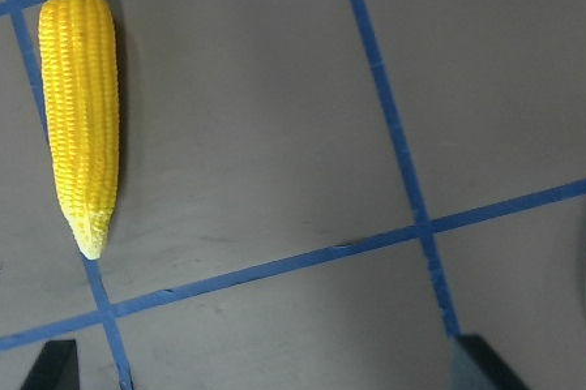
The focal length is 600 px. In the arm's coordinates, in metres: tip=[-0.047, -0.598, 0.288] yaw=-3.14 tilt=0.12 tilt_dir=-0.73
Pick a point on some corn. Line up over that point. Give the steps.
Corn: at (75, 21)
Where the gripper would land: (264, 205)
Offset right in the picture ~ -0.123 m
Offset up in the picture ~ 0.127 m
Picture right, in the arm's axes = (cos(yaw), sin(yaw)) = (cos(-3.14), sin(-3.14)) = (-1.000, -0.002)
Picture up, in the arm's axes = (-sin(yaw), cos(yaw)) = (0.002, -1.000)
Move = offset right * picture right + offset up * picture up = -0.123 * (-1.000, -0.002) + 0.127 * (0.002, -1.000) = (0.123, -0.127) m
Goal = tip + move = (-0.047, -0.598) + (0.123, -0.127) = (0.076, -0.725) m
Distance to move = sqrt(0.123**2 + (-0.127)**2) = 0.177 m
Already lined up (within 0.02 m)? 0.177 >= 0.02, so no
